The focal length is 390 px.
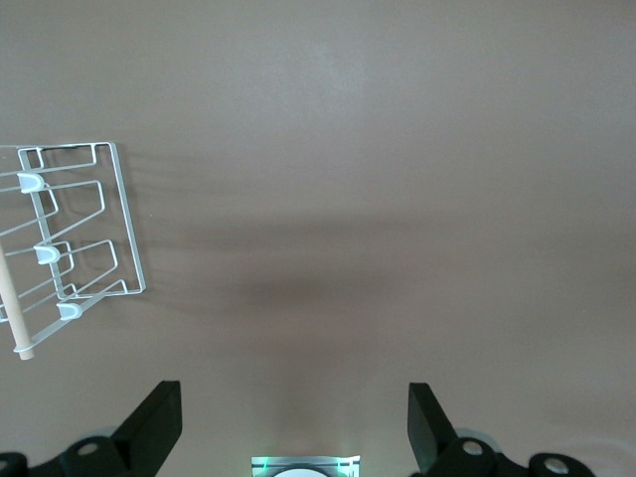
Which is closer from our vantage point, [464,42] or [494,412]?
[464,42]

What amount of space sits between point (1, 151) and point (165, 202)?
0.780ft

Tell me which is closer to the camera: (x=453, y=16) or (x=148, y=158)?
(x=453, y=16)

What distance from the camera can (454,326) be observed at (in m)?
0.622

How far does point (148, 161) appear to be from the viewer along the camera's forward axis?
0.550m

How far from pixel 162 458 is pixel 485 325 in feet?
1.932

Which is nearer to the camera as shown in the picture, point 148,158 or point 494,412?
point 148,158

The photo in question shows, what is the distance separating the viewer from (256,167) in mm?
552

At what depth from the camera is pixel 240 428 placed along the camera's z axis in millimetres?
676

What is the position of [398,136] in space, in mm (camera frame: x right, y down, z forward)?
(109, -149, 541)

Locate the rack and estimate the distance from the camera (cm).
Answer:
(46, 254), 42.5 cm

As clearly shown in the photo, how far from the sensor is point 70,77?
52.0 cm

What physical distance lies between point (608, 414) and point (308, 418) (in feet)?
1.723

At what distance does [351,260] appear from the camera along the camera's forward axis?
23.27 inches

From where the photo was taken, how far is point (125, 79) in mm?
520

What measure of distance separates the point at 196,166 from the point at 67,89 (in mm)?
199

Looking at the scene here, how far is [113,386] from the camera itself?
65.2cm

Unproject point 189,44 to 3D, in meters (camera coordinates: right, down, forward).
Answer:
(-0.175, -0.264, 0.509)
